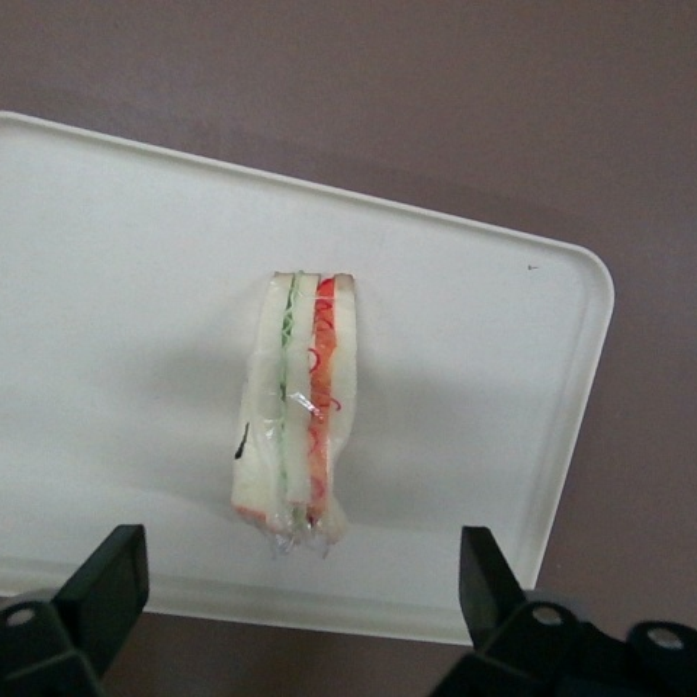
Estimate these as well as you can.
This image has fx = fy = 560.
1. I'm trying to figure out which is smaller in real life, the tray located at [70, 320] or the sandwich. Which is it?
The sandwich
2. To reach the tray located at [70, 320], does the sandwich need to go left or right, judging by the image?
Left
